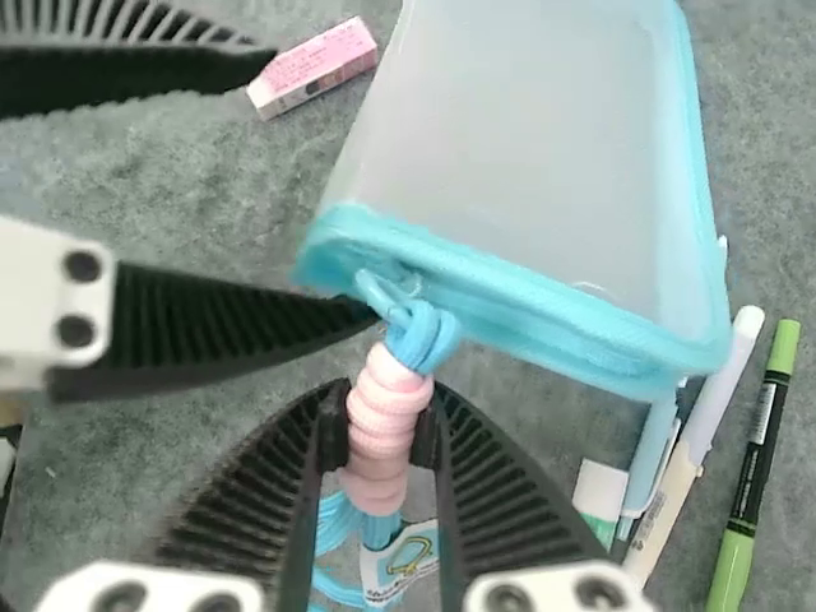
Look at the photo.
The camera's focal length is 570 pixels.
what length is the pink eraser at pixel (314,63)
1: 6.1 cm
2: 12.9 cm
1: 6.1 cm
